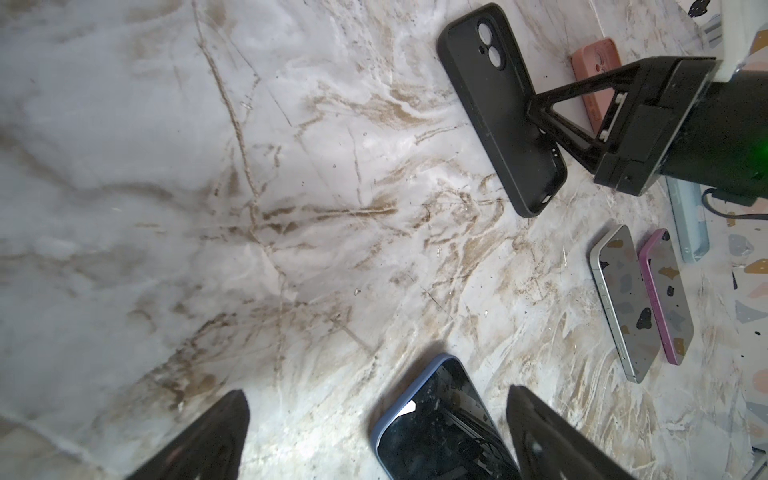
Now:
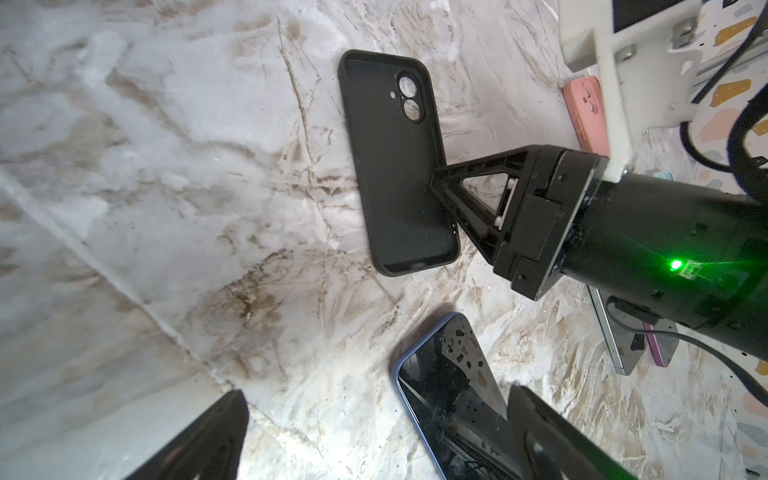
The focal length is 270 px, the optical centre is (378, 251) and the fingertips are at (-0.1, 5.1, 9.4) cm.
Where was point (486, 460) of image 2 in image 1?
out of view
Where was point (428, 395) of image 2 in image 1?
[415, 457]
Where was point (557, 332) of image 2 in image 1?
[564, 349]
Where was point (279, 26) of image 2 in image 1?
[195, 9]
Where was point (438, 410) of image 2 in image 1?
[427, 474]
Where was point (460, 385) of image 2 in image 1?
[453, 441]
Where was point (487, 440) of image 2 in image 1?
out of view
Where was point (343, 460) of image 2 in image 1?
out of view
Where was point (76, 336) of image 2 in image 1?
out of view
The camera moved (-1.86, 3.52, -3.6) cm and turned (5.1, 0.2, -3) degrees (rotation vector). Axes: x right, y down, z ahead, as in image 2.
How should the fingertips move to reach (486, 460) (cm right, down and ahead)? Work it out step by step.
Match in image 1: out of view, so can't triangulate
Estimated depth ≈ 19.8 cm
Right of the camera ≈ 7.9 cm
Down from the camera ≈ 14.3 cm
From the fingertips = (right, down, depth) − fingertips = (7.9, 14.3, 19.8) − (-0.1, 5.1, 9.4) = (8.0, 9.2, 10.4) cm
Between the fingers? no
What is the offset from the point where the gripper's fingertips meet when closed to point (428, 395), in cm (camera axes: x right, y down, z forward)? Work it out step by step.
Match in image 1: (415, 457)
Lens distortion: small
With the camera's turn undone = (415, 457) rotated by (-5.1, -0.2, 3) degrees = (405, 500)
Parallax in y = 500 − 395 = 105 px
Pixels from centre = 500 − 251 = 249 px
Depth = (focal length × move down − pixels from centre × move ahead) ÷ parallax = (270 × 3.52 − 249 × (-3.6)) ÷ 105 = (950.4 − (-896.4)) ÷ 105 = 1846.8 ÷ 105 = 17.6 cm
Right of the camera ≈ 3.3 cm
Down from the camera ≈ 8.7 cm
From the fingertips = (right, down, depth) − fingertips = (3.3, 8.7, 17.6) − (-0.1, 5.1, 9.4) = (3.4, 3.6, 8.2) cm
Between the fingers? no
